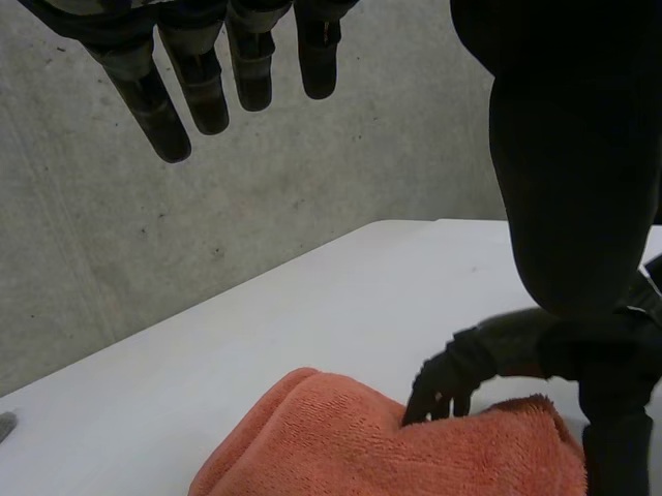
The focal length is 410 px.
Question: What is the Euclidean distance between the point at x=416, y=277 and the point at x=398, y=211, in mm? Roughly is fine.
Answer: 500

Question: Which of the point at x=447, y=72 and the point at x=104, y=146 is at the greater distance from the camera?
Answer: point at x=447, y=72

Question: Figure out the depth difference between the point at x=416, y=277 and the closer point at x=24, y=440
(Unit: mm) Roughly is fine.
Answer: 188

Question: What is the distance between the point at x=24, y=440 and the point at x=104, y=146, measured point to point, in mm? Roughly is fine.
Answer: 398

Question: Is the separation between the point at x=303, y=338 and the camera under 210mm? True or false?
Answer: False

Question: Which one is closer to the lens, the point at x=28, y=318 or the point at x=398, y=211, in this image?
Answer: point at x=28, y=318

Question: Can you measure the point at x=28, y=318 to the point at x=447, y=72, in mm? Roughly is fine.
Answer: 1173

